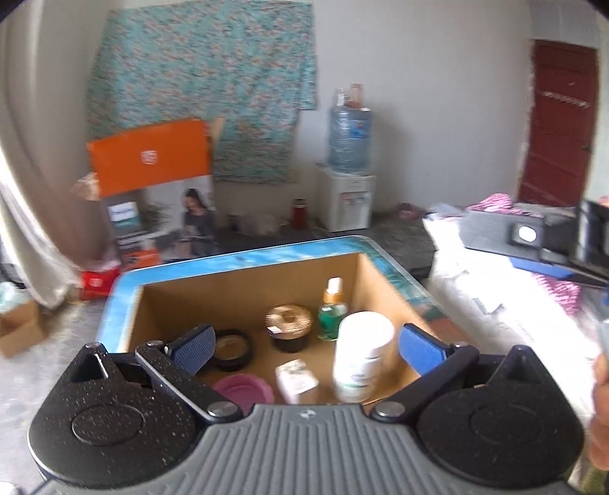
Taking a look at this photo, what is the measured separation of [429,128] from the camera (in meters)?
1.840

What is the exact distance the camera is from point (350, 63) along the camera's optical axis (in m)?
1.481

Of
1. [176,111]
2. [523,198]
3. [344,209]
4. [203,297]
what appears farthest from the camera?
[523,198]

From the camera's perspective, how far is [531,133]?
2030 mm

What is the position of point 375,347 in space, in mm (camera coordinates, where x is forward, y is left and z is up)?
(254, -65, -82)

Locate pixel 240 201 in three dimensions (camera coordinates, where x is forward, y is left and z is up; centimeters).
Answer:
(176.7, 42.6, 38.1)

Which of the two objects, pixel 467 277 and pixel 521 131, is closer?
pixel 467 277

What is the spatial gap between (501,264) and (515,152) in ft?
8.848

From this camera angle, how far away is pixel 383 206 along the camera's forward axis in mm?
2074

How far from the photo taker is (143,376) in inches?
3.26

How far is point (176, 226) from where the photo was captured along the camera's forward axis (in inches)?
40.91

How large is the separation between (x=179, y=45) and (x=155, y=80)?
250 millimetres

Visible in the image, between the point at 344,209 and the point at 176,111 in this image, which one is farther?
the point at 344,209

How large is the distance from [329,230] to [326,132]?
2.104 ft

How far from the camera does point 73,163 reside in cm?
106.2

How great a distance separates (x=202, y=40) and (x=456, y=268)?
169.6 cm

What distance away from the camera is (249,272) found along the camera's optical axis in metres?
0.364

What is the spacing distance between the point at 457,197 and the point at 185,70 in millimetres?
2317

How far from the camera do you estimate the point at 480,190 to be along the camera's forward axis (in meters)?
2.268

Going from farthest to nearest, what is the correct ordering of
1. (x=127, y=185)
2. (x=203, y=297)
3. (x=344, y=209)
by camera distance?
(x=344, y=209)
(x=127, y=185)
(x=203, y=297)

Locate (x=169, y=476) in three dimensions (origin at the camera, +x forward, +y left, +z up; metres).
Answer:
(0.036, 0.025, -0.040)

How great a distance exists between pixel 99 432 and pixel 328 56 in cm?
191.7

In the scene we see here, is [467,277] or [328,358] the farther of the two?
[467,277]
